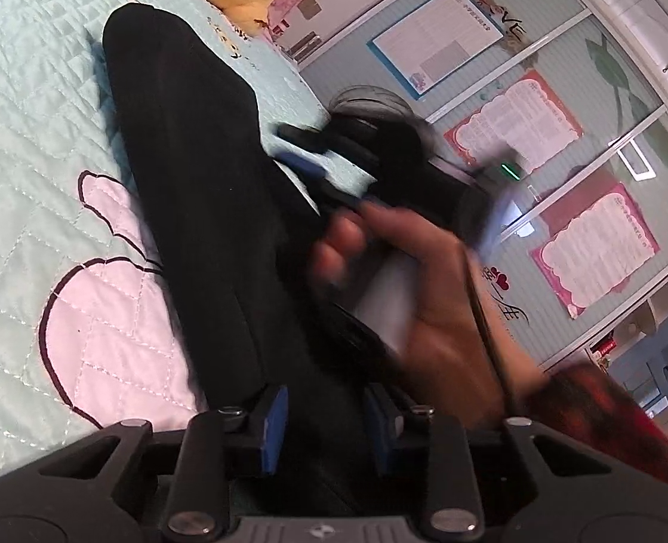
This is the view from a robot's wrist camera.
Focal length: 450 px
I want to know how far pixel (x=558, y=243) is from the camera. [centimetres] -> ~196.6 cm
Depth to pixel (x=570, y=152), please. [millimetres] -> ~1906 mm
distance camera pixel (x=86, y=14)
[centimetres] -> ~22.4 cm
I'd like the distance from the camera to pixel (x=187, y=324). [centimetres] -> ~15.6 cm
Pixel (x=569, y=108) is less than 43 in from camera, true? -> no
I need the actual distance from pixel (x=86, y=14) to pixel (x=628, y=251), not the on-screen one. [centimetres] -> ~231.1 cm
